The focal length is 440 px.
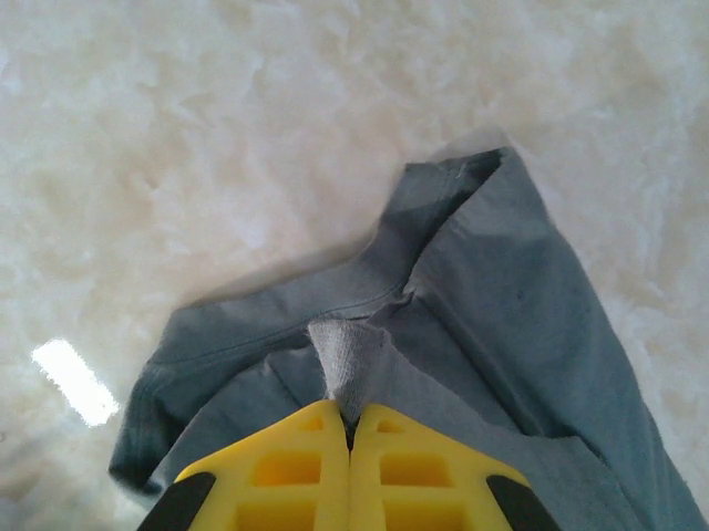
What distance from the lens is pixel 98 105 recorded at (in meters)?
0.202

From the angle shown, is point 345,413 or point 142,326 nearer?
point 345,413

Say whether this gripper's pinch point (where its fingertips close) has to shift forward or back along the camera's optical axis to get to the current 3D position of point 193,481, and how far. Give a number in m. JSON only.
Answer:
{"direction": "back", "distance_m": 0.032}

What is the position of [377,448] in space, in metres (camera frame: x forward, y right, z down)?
(0.072, 0.005, 0.030)

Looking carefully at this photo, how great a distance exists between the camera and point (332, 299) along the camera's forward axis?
0.222 meters

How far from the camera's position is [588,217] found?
26.7 cm

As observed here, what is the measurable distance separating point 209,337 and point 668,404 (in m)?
0.291

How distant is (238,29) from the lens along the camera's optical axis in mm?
217

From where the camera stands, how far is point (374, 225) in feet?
0.768

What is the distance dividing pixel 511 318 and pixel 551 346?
0.096 feet

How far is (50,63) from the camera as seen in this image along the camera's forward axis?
19.7 cm

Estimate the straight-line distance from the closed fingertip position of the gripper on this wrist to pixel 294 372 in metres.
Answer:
0.121

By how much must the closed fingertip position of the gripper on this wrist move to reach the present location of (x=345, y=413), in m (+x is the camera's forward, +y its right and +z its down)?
(-0.008, -0.001, -0.006)

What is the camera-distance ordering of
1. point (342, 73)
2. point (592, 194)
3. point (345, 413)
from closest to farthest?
1. point (345, 413)
2. point (342, 73)
3. point (592, 194)

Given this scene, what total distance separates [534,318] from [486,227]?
5.8 centimetres

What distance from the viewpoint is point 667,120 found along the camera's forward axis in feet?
0.925

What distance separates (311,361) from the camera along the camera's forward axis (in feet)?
0.703

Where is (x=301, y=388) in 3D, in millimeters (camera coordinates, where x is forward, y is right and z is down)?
(210, -22, 58)

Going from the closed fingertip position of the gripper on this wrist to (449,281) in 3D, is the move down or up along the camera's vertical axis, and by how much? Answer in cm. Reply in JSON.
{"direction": "up", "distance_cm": 2.8}

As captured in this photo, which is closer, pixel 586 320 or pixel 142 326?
pixel 142 326

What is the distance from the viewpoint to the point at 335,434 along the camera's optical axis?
0.251 ft

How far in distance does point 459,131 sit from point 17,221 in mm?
225

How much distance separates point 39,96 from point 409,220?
185 mm

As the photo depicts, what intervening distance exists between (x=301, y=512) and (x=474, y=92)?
0.246 meters

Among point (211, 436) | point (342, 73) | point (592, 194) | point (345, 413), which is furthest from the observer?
point (592, 194)

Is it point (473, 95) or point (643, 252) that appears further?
point (643, 252)

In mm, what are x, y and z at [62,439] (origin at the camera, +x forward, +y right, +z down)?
(198, -131, 78)
